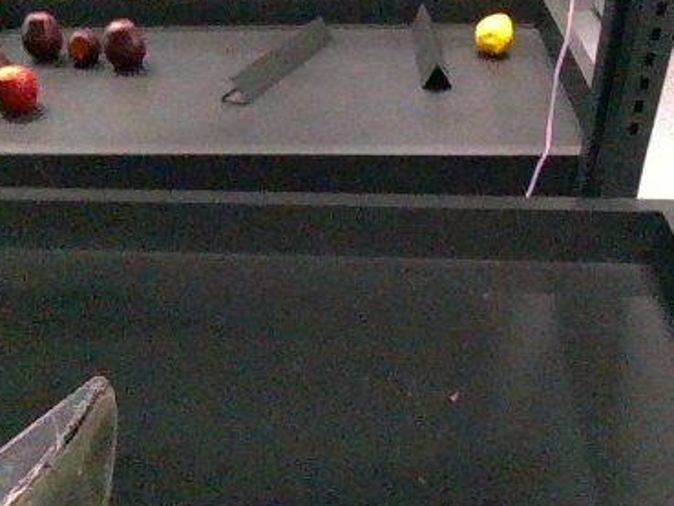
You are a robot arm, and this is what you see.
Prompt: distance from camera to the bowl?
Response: This photo doesn't show any bowl.

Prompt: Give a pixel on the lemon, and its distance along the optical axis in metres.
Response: <495, 35>, 1.31 metres

